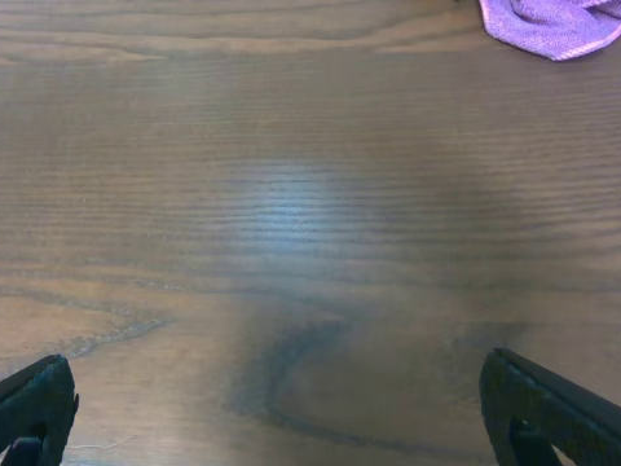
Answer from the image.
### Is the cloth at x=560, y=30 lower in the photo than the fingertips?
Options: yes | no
no

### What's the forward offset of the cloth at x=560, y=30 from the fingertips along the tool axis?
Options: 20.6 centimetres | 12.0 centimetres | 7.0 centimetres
20.6 centimetres

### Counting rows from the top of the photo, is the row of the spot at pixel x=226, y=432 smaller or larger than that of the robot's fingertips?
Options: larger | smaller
larger

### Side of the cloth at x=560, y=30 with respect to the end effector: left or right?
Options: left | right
right

